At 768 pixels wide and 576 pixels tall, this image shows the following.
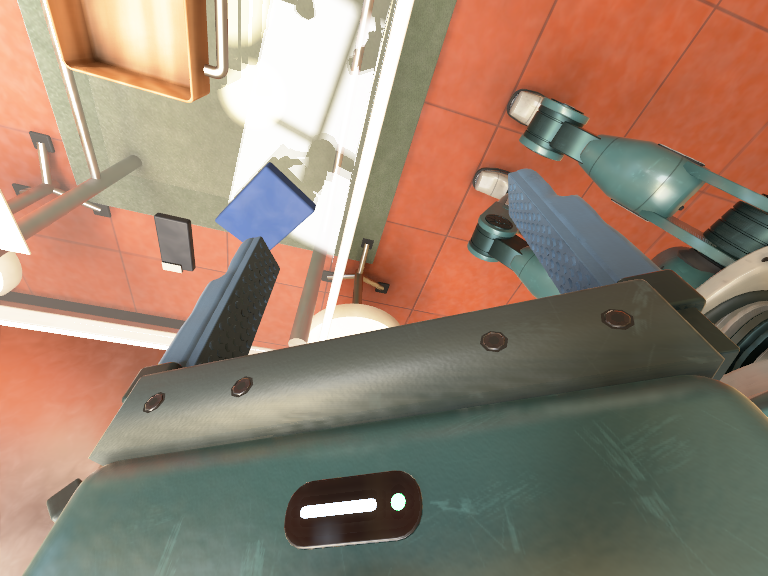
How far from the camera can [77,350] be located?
55.58 inches

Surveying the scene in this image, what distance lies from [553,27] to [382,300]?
3.871 feet

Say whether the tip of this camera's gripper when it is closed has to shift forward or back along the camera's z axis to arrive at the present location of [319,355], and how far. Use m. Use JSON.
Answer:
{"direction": "back", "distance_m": 0.082}

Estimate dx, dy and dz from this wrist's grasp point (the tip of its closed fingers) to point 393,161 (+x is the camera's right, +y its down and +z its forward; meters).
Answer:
(0.035, -0.429, 1.037)

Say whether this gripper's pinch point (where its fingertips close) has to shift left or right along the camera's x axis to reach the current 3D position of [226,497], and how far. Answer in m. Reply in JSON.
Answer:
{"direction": "left", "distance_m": 0.024}

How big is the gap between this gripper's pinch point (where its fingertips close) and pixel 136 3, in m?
0.44

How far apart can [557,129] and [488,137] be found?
52.2 cm

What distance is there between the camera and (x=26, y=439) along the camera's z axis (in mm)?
1138

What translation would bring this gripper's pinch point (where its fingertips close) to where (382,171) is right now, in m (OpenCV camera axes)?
(-0.005, -0.400, 1.060)

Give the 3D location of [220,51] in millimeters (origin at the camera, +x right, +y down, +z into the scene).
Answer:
(-176, -254, 353)

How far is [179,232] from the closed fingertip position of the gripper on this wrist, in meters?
0.50

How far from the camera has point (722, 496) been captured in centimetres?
3.6

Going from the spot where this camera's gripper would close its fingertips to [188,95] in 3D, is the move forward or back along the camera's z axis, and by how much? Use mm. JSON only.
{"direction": "forward", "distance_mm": 234}

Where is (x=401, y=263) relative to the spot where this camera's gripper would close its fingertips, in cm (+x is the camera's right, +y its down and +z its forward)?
(8.0, -8.3, 134.5)

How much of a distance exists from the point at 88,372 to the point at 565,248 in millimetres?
1829

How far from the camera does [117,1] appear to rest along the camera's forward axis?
353 millimetres

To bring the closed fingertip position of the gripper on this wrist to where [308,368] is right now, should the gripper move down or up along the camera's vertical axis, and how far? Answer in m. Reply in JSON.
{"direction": "down", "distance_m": 0.045}

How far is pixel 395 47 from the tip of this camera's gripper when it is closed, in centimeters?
34.8

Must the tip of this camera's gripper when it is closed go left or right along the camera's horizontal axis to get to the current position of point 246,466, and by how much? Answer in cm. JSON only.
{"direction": "left", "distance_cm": 2.2}

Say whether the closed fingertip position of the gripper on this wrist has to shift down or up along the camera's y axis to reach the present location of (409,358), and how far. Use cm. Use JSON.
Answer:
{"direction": "down", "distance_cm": 4.2}
